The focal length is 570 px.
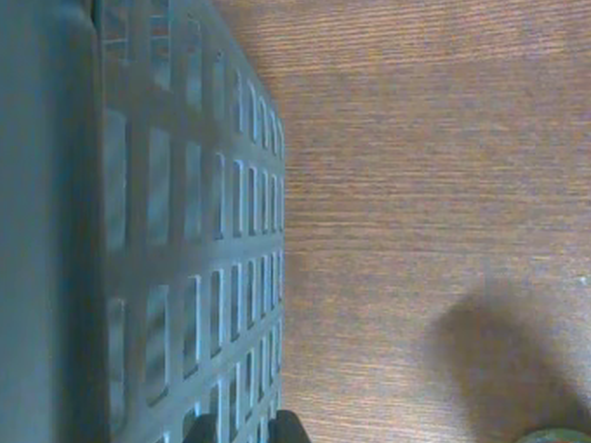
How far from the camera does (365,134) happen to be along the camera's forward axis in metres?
0.325

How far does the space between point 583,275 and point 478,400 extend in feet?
0.281

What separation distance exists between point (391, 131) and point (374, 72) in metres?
0.035

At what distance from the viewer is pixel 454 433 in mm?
315

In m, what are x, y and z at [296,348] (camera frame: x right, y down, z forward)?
(0.000, 0.075, 0.333)

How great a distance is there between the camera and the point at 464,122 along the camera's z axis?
0.314 metres

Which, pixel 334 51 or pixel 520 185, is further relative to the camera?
pixel 334 51

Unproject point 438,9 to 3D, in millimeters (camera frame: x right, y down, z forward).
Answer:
(78, -116, 317)

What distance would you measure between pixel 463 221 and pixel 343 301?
8.0 cm

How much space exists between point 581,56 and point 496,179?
7.4 centimetres

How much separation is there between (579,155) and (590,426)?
141 mm

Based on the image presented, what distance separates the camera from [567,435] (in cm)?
28.9

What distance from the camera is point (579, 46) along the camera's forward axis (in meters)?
0.302

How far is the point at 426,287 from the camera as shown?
31.8 centimetres

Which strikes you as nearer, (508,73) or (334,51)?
(508,73)

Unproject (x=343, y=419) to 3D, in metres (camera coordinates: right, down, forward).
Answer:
(0.027, 0.116, 0.329)

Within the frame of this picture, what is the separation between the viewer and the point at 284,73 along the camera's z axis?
335mm

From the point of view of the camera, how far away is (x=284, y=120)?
33.4 cm

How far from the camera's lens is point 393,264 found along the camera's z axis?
0.322 metres

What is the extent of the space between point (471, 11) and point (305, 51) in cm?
9.2

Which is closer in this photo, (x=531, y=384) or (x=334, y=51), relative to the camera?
(x=531, y=384)
